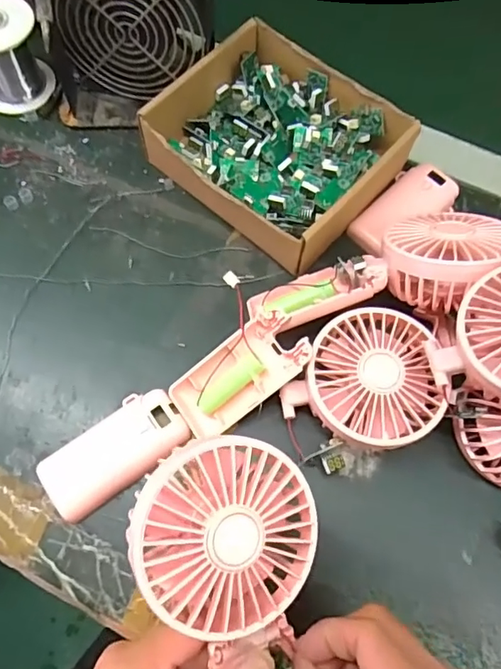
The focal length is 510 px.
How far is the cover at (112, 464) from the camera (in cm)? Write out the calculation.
Edge pixels: (50, 501), (175, 407)
Physical size ≈ 9.9 cm
Size in the image = √((175 − 50)² + (501 − 407)²) = 156 px
Depth = focal length × physical size / size in the image = 510 × 9.9 / 156 = 32.4 cm
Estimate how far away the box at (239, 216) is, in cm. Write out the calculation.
Edge pixels: (189, 69), (367, 207)
Physical size ≈ 17.7 cm
Size in the image = √((367 − 189)² + (207 − 69)²) = 225 px
Depth = focal length × physical size / size in the image = 510 × 17.7 / 225 = 40.1 cm
